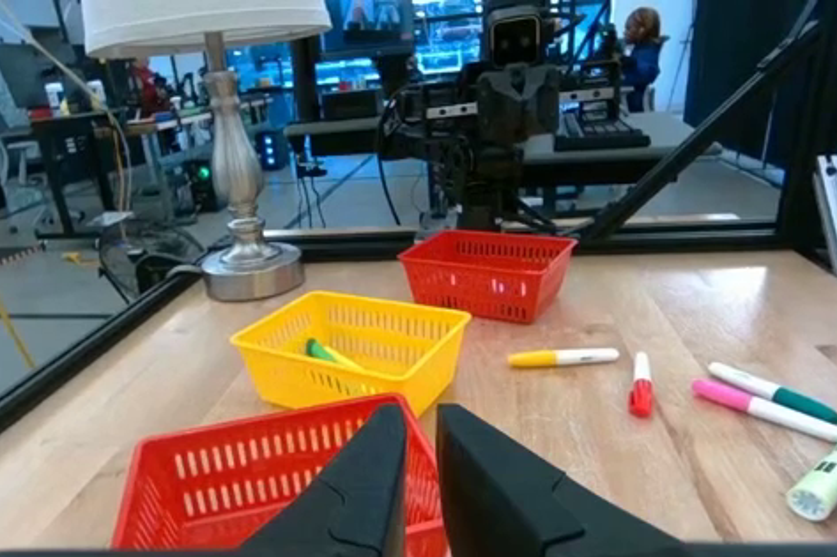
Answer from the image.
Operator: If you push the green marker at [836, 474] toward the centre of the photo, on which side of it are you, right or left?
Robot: Right
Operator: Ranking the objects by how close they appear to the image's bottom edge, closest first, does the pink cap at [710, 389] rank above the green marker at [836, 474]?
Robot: No
